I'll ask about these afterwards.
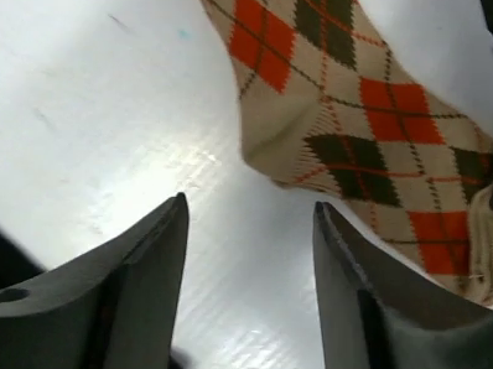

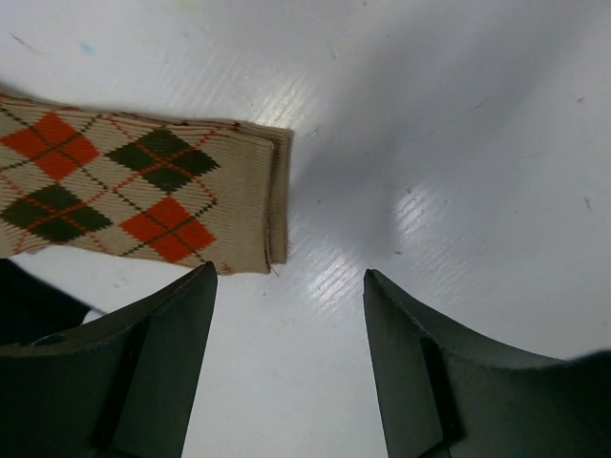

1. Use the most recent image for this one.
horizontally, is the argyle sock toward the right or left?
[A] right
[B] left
[B] left
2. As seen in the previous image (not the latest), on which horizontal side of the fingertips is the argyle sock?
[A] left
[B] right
[B] right
